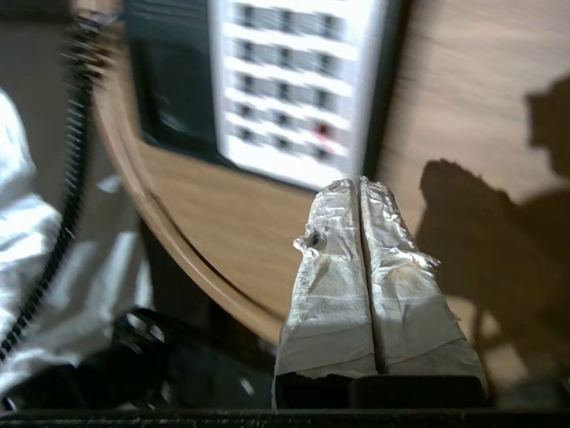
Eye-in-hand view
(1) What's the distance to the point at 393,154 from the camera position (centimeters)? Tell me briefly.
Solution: The depth of the point at 393,154 is 18.5 centimeters.
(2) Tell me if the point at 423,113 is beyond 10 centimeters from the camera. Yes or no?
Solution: Yes.
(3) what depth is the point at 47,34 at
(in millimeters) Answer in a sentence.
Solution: Seen from the camera, the point at 47,34 lies at a depth of 505 millimeters.
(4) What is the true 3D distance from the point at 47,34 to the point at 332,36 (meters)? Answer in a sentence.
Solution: A straight line from the point at 47,34 to the point at 332,36 would be 0.502 meters long.
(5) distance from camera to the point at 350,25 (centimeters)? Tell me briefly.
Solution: The point at 350,25 is at a depth of 13.9 centimeters.
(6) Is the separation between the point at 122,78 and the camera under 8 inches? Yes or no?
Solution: No.
